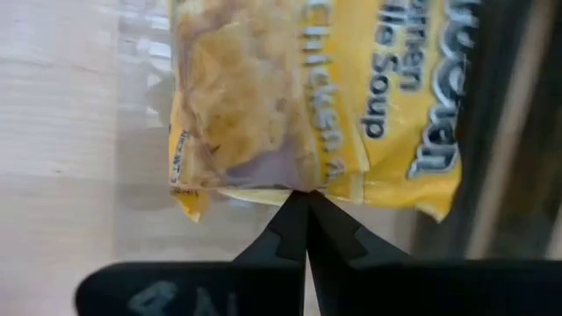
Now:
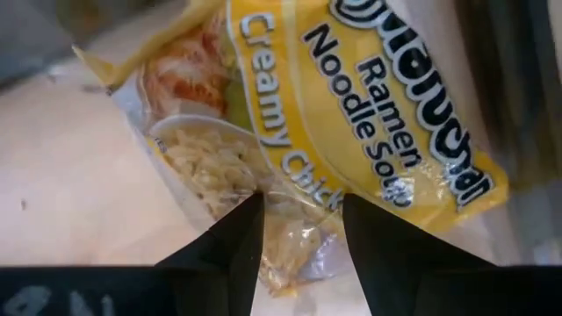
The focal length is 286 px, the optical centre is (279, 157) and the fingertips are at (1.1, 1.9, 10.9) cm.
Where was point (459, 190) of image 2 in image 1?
[429, 140]
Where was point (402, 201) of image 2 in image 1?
[375, 130]
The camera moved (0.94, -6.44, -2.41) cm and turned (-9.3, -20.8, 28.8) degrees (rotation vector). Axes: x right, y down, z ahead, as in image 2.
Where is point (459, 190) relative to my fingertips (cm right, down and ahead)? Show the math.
Same point in image 1: (429, 140)
Lens distortion: small
Corrected for the turn = (429, 140) rotated by (9.3, 20.8, -28.8) degrees = (555, -50)
Shift in y = -50 - 190 = -240 px
Pixels from centre = -50 - 157 = -207 px
Depth = (focal length · move down - pixels from centre · move ahead) / shift = (286 · (-6.44) - (-207) · (-2.41)) / (-240) = (-1841.84 - 498.87) / (-240) = -2340.71 / (-240) = 9.8 cm
Right of the camera = (x - centre x) · depth / focal length = (459 - 279) · 9.8 / 286 = 6.2 cm
Down from the camera = (y - centre y) · depth / focal length = (190 - 157) · 9.8 / 286 = 1.1 cm
From the fingertips = (right, down, depth) - fingertips = (6.2, 1.1, 9.8) - (1.1, 1.9, 10.9) = (5.1, -0.8, -1.1) cm
Between the fingers? no
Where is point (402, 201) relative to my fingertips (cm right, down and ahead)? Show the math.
Same point in image 1: (375, 130)
Lens distortion: small
Corrected for the turn = (375, 130) rotated by (9.3, 20.8, -28.8) degrees = (469, -13)
Shift in y = -13 - 201 = -214 px
Pixels from centre = -13 - 157 = -170 px
Depth = (focal length · move down - pixels from centre · move ahead) / shift = (286 · (-6.44) - (-170) · (-2.41)) / (-214) = (-1841.84 - 409.7) / (-214) = -2251.54 / (-214) = 10.5 cm
Right of the camera = (x - centre x) · depth / focal length = (402 - 279) · 10.5 / 286 = 4.5 cm
Down from the camera = (y - centre y) · depth / focal length = (201 - 157) · 10.5 / 286 = 1.6 cm
From the fingertips = (right, down, depth) - fingertips = (4.5, 1.6, 10.5) - (1.1, 1.9, 10.9) = (3.4, -0.3, -0.4) cm
Between the fingers? maybe
